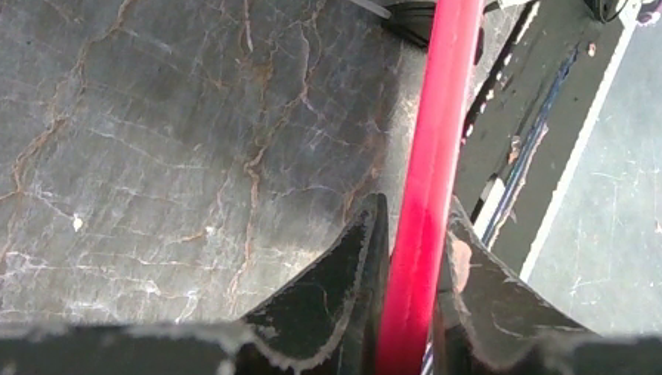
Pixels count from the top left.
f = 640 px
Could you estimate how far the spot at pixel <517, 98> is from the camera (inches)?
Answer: 17.8 inches
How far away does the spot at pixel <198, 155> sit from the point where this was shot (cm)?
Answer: 30.0 centimetres
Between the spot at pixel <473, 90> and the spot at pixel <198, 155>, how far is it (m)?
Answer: 0.203 metres
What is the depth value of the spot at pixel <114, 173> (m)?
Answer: 0.277 metres
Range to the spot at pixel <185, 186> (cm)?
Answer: 29.8 centimetres
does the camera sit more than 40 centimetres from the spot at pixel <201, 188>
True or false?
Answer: false
